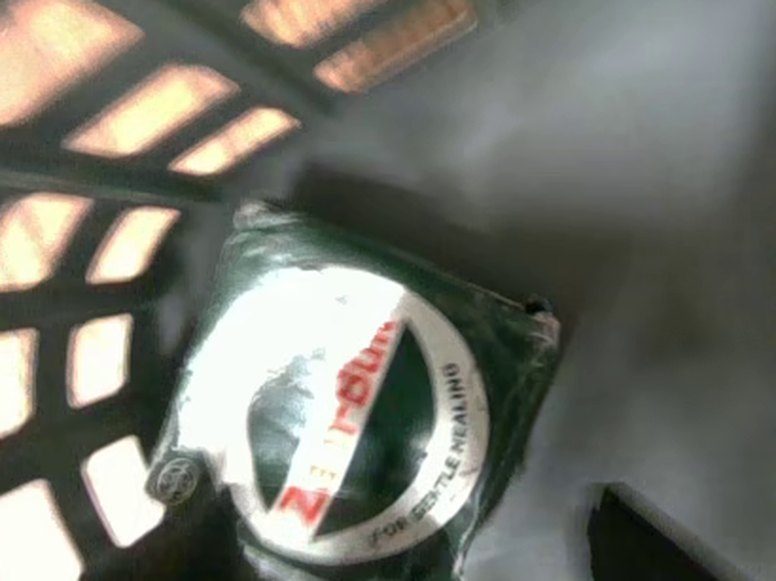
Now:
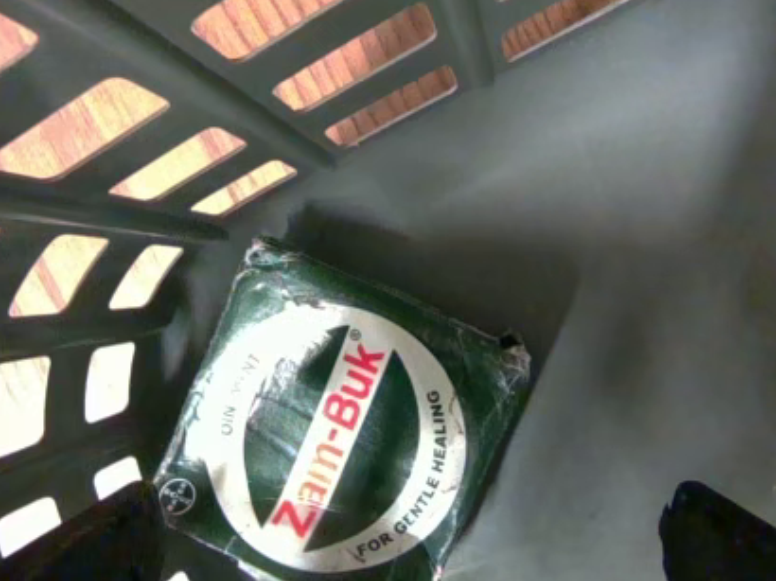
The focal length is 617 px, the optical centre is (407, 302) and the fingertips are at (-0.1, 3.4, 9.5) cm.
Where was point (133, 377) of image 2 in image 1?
[129, 351]
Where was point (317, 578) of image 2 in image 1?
[328, 565]
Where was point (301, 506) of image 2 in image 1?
[310, 490]
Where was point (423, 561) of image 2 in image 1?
[443, 548]
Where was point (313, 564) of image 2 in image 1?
[324, 551]
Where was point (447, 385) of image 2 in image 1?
[467, 357]
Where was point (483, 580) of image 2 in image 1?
[510, 566]
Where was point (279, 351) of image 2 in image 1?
[279, 322]
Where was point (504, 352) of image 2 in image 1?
[529, 319]
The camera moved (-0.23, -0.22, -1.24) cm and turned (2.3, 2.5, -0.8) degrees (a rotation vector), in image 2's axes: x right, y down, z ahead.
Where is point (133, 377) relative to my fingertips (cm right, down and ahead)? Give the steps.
Same point in image 1: (129, 351)
Lens distortion: small
With the camera's turn undone = (129, 351) rotated by (-2.3, -2.5, 0.8) degrees = (94, 373)
Parallax in x = 94 − 133 = -39 px
Pixels from centre = 94 − 407 = -313 px
Depth = (focal length × move right − pixels from centre × move ahead) / parallax = (617 × (-0.23) − (-313) × (-1.24)) / (-39) = (-141.91 − 388.12) / (-39) = -530.03 / (-39) = 13.6 cm
Right of the camera = (x − centre x) × depth / focal length = (133 − 407) × 13.6 / 617 = -6.0 cm
Down from the camera = (y − centre y) × depth / focal length = (377 − 302) × 13.6 / 617 = 1.7 cm
From the fingertips = (right, down, depth) − fingertips = (-6.0, 1.7, 13.6) − (-0.1, 3.4, 9.5) = (-5.9, -1.7, 4.1) cm
Would closing now pinch that exact spot? no
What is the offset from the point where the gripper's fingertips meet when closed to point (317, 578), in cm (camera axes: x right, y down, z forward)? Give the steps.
Same point in image 1: (328, 565)
Lens distortion: small
With the camera's turn undone = (328, 565) rotated by (-2.3, -2.5, 0.8) degrees = (295, 595)
Parallax in x = 295 − 317 = -22 px
Pixels from centre = 295 − 407 = -112 px
Depth = (focal length × move right − pixels from centre × move ahead) / parallax = (617 × (-0.23) − (-112) × (-1.24)) / (-22) = (-141.91 − 138.88) / (-22) = -280.79 / (-22) = 12.8 cm
Right of the camera = (x − centre x) × depth / focal length = (317 − 407) × 12.8 / 617 = -1.9 cm
Down from the camera = (y − centre y) × depth / focal length = (578 − 302) × 12.8 / 617 = 5.7 cm
From the fingertips = (right, down, depth) − fingertips = (-1.9, 5.7, 12.8) − (-0.1, 3.4, 9.5) = (-1.8, 2.3, 3.3) cm
Would closing now pinch that exact spot? no
